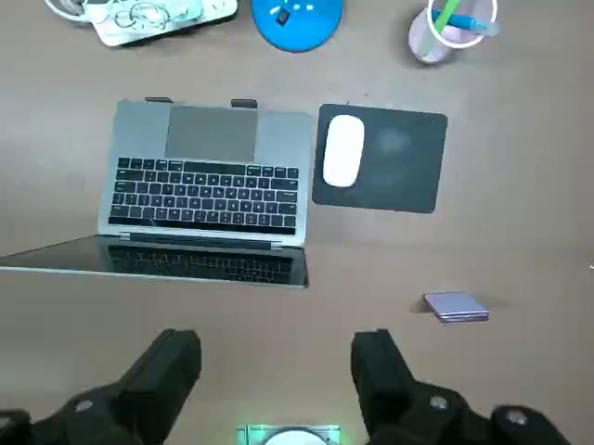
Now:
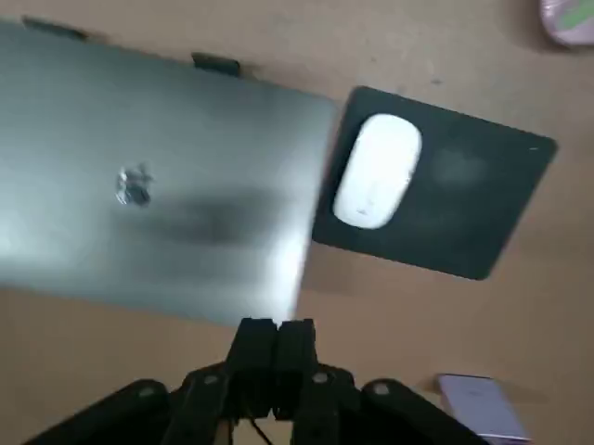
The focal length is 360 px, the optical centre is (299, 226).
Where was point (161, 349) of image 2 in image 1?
[222, 305]
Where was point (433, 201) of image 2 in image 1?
[383, 164]
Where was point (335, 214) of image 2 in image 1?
[325, 181]
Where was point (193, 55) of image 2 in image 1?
[232, 100]
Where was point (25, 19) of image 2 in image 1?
[145, 98]
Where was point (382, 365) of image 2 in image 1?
[381, 294]
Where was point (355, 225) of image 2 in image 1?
[337, 186]
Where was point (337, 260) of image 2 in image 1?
[332, 214]
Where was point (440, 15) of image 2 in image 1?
[358, 60]
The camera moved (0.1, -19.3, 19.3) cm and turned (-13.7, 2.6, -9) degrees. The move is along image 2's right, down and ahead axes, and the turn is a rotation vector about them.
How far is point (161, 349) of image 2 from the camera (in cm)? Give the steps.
Same point in image 1: (222, 305)
Lens distortion: small
With the camera's turn undone = (222, 305) rotated by (13.7, -2.6, 9) degrees = (202, 204)
Shift in y = 204 - 349 = -145 px
Pixels from centre = 204 - 226 = -22 px
Depth = (focal length * move down - pixels from centre * move ahead) / shift = (360 * (-19.3) - (-22) * 19.3) / (-145) = (-6948 - (-424.6)) / (-145) = -6523.4 / (-145) = 45.0 cm
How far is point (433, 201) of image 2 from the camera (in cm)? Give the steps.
Same point in image 1: (383, 164)
Lens distortion: small
With the camera's turn undone = (383, 164) rotated by (13.7, -2.6, 9) degrees = (387, 85)
Shift in y = 85 - 201 = -116 px
Pixels from centre = 85 - 226 = -141 px
Depth = (focal length * move down - pixels from centre * move ahead) / shift = (360 * (-19.3) - (-141) * 19.3) / (-116) = (-6948 - (-2721.3)) / (-116) = -4226.7 / (-116) = 36.4 cm
